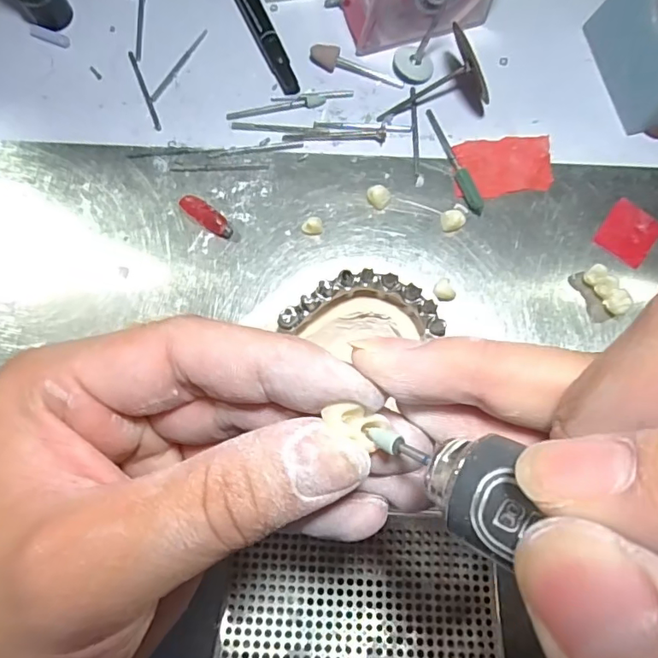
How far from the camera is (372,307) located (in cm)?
16.6

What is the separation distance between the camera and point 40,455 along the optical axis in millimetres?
117

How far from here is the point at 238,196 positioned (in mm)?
228

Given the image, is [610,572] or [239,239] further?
[239,239]

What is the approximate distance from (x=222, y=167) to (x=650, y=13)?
18.8 centimetres

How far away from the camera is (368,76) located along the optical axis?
240 mm

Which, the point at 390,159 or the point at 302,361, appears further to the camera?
the point at 390,159

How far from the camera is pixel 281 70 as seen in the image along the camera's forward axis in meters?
0.237

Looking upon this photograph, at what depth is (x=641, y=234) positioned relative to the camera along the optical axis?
221mm

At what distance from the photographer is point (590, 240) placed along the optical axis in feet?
0.727

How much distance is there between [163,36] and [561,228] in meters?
0.206

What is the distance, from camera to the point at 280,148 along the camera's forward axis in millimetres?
233

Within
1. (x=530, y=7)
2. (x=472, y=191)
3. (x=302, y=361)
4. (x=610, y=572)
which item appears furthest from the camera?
(x=530, y=7)

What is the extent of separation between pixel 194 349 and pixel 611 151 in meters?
0.213

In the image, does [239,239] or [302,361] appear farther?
[239,239]

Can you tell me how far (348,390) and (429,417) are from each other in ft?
0.066

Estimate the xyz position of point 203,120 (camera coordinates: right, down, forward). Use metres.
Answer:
(-0.058, -0.096, 0.237)

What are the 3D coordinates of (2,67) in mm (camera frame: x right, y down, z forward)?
(-157, -125, 247)

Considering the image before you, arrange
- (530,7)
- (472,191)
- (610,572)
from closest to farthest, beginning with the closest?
(610,572), (472,191), (530,7)

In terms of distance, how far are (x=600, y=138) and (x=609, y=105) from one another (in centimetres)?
1.6

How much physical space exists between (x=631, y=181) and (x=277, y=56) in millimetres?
168

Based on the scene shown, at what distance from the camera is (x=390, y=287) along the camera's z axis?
157mm

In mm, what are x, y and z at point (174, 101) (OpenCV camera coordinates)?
(-72, -106, 240)
